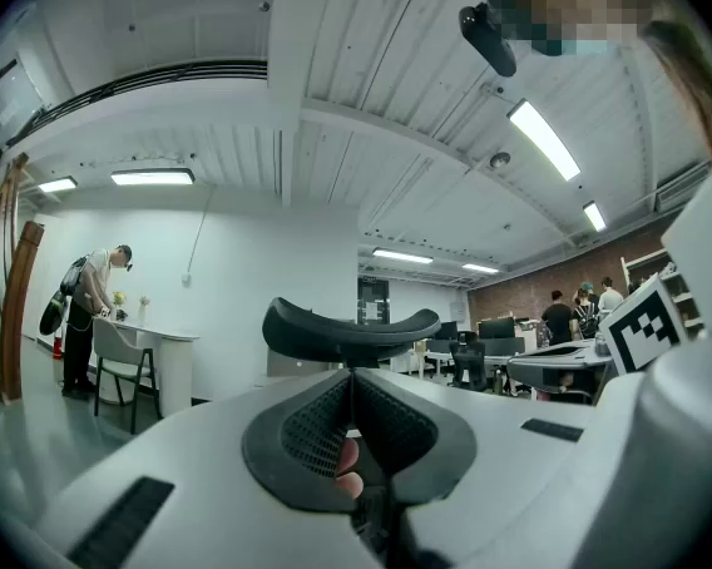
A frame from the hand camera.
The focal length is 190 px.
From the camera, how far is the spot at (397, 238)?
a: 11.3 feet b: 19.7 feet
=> a: 11.3 feet
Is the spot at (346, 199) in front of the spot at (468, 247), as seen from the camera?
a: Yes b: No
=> a: Yes
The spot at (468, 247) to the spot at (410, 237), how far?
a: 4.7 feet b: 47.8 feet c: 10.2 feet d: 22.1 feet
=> a: 4.7 feet
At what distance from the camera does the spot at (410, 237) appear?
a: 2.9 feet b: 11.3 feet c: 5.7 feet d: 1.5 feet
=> b: 11.3 feet
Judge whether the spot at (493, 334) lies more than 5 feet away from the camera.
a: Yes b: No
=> a: Yes
